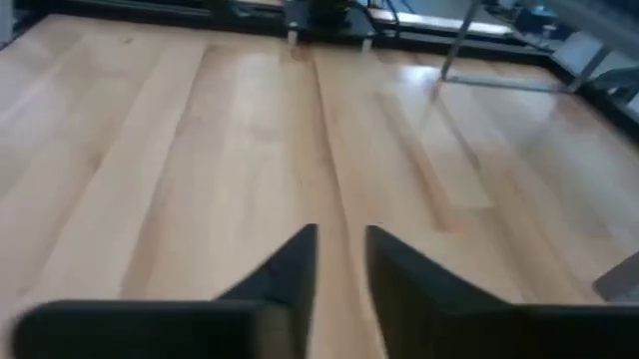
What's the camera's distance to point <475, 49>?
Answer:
Around 0.502 m.
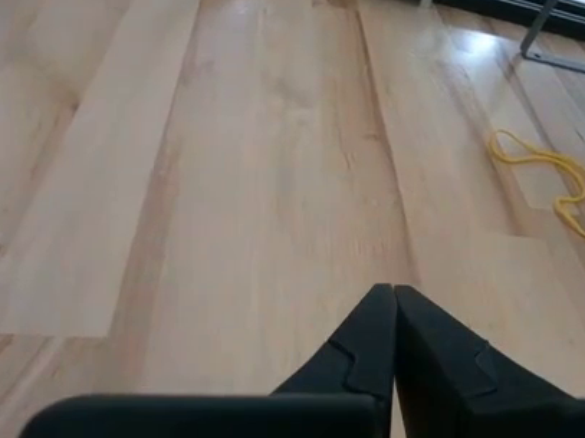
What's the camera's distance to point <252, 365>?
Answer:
Around 0.191 m.
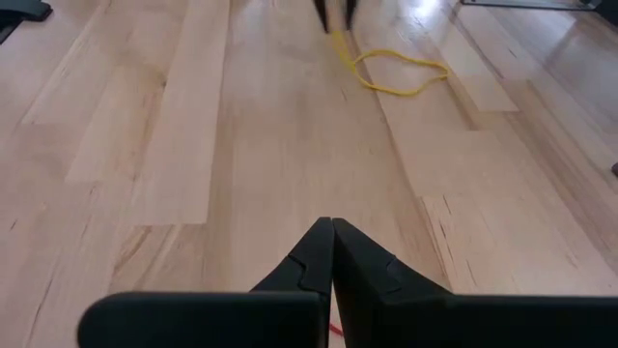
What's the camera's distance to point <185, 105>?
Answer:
Around 0.252 m.
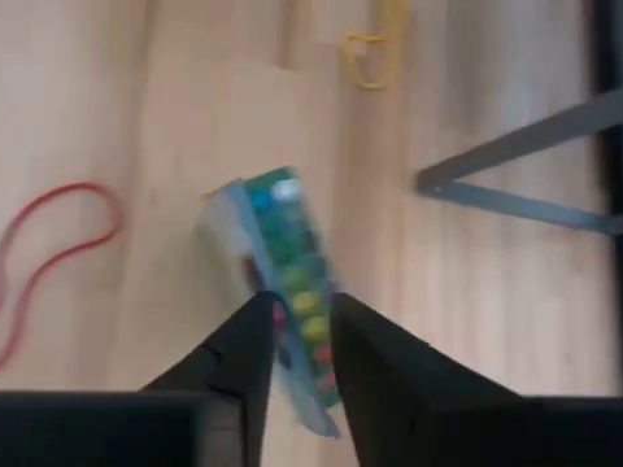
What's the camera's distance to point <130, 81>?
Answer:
Around 0.203 m.
